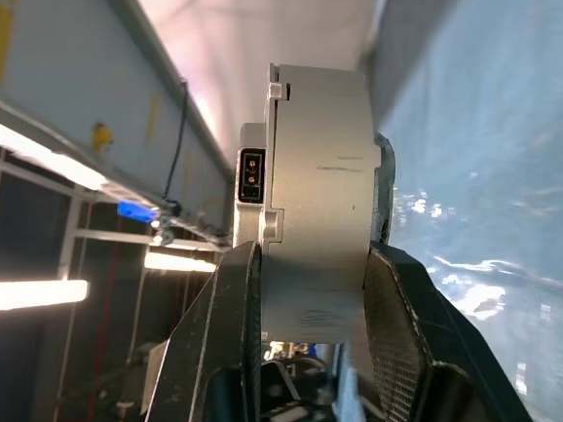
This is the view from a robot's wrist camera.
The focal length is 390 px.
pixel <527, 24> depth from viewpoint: 236 millimetres
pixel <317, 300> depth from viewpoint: 99 millimetres
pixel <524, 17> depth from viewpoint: 240 millimetres
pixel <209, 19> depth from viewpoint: 803 millimetres
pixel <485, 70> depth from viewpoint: 285 millimetres
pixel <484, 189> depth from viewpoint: 265 millimetres
